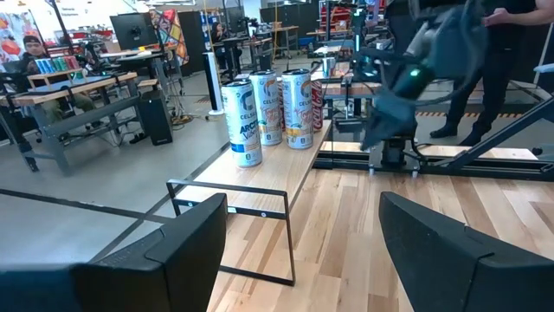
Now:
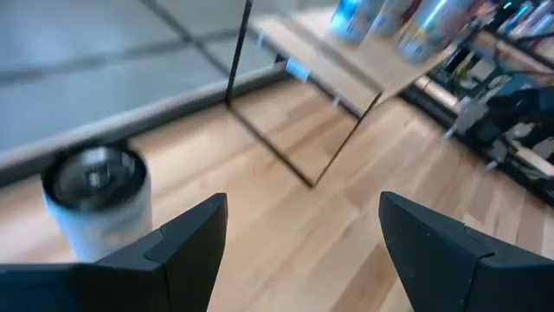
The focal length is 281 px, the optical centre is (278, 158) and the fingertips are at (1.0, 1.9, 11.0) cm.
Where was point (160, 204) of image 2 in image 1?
out of view
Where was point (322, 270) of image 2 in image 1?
out of view
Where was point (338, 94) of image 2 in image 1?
[261, 211]
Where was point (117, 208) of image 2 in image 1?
out of view
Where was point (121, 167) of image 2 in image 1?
out of view
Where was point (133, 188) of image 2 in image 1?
out of view
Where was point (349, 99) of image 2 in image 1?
[269, 210]
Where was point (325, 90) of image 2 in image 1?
[252, 213]
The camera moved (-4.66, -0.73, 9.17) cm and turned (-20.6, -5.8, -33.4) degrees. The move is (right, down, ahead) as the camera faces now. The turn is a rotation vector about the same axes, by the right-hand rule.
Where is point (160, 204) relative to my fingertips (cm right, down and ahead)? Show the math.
Same point in image 1: out of view, so can't triangulate
Depth ≈ 32.6 cm
Right of the camera = (x - centre x) · depth / focal length = (160 - 278) · 32.6 / 281 = -13.7 cm
Down from the camera = (y - centre y) · depth / focal length = (204 - 158) · 32.6 / 281 = 5.3 cm
From the fingertips = (right, down, depth) - fingertips = (-13.7, 5.3, 32.6) - (1.0, 1.9, 11.0) = (-14.7, 3.4, 21.6) cm
Between the fingers? no
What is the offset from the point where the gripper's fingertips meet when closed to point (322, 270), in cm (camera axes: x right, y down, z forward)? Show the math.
Same point in image 1: out of view, so can't triangulate
Depth ≈ 33.6 cm
Right of the camera = (x - centre x) · depth / focal length = (322 - 278) · 33.6 / 281 = 5.3 cm
Down from the camera = (y - centre y) · depth / focal length = (270 - 158) · 33.6 / 281 = 13.4 cm
From the fingertips = (right, down, depth) - fingertips = (5.3, 13.4, 33.6) - (1.0, 1.9, 11.0) = (4.3, 11.5, 22.6) cm
Between the fingers? no
